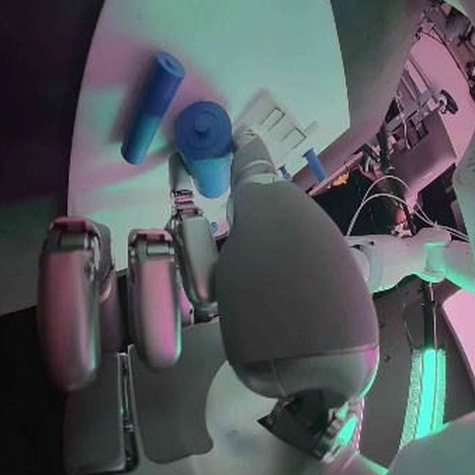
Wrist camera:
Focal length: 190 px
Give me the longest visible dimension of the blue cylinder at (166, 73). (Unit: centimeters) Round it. I'd say 5 cm.
